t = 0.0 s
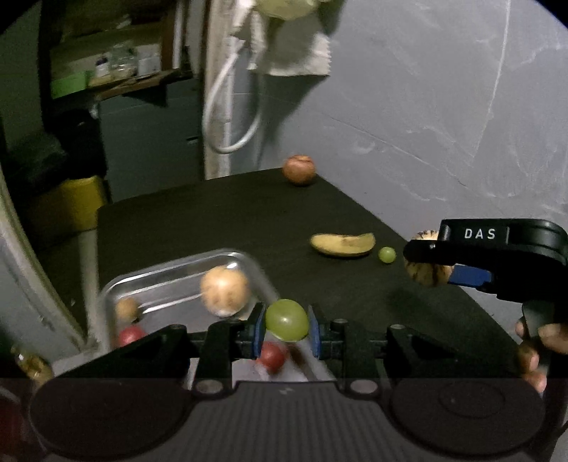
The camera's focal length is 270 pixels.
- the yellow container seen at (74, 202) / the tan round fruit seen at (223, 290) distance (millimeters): 1607
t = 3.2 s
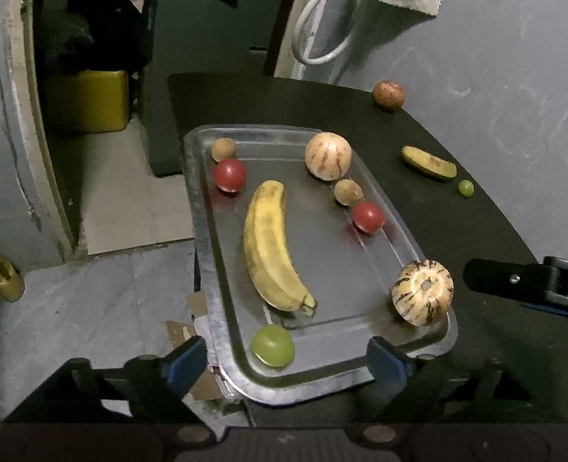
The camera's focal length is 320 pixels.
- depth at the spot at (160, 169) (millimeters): 1376
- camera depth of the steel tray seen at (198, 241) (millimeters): 239
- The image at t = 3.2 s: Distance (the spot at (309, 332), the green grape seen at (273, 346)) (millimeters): 44
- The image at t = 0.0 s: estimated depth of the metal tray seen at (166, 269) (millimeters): 308
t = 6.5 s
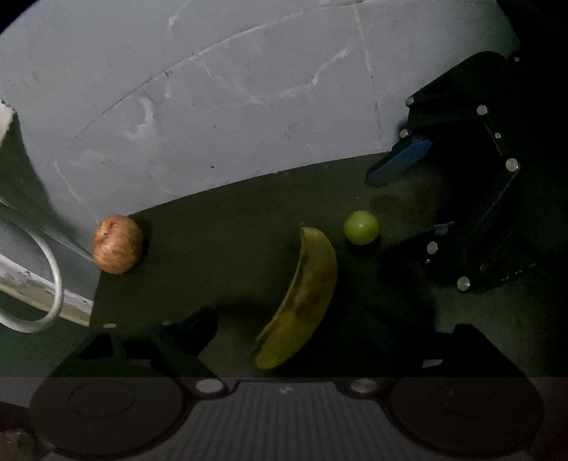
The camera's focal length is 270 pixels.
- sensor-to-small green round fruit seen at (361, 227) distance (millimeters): 160
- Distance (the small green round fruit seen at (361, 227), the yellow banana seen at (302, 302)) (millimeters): 60
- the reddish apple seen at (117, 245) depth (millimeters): 234
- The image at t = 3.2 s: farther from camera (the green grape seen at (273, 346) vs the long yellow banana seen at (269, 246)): long yellow banana
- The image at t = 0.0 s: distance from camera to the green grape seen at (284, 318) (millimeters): 136
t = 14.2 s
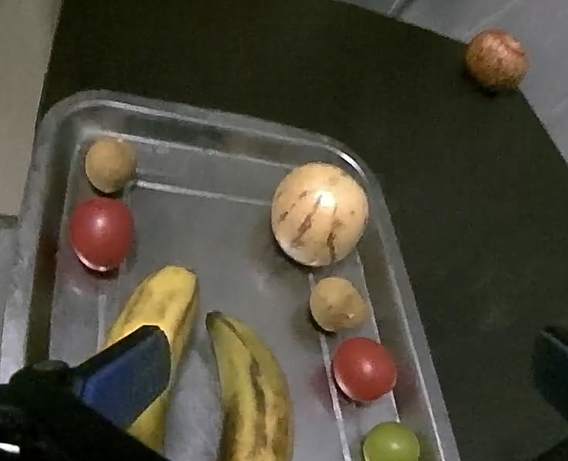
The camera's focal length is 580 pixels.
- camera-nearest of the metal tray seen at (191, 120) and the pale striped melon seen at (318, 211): pale striped melon
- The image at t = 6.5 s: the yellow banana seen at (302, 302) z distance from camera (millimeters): 141
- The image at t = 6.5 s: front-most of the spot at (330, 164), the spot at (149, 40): spot at (149, 40)
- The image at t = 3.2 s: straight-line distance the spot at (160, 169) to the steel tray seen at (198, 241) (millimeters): 1278
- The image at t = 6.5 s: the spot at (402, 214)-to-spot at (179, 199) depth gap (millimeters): 107
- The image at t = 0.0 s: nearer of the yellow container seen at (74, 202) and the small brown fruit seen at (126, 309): small brown fruit
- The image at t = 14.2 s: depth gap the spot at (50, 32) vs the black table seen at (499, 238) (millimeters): 1038
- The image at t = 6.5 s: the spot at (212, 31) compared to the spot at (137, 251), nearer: spot at (212, 31)
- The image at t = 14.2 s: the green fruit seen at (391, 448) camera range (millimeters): 244
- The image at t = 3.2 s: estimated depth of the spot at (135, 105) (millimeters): 1646
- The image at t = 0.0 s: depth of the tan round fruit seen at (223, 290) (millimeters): 262
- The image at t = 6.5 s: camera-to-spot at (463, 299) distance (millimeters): 132
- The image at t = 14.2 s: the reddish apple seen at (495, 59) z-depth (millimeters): 516
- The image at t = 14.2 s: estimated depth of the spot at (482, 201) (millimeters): 429
